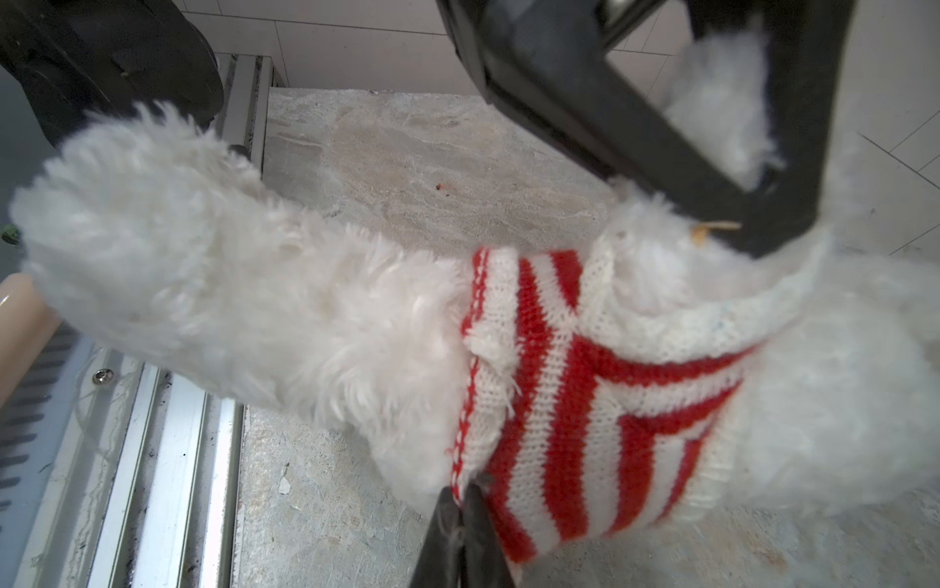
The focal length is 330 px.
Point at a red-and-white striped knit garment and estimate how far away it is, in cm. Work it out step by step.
Pixel: (585, 458)
Edges: (471, 370), (690, 478)
Size in pixels = √((690 - 471)² + (478 - 370)²) = 244 px
True size ≈ 6.8 cm
Depth = focal length · true size / size in pixels = 330 · 6.8 / 244 = 9.2 cm
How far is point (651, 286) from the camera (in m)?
0.075
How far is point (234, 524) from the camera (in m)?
0.186
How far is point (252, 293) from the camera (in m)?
0.097
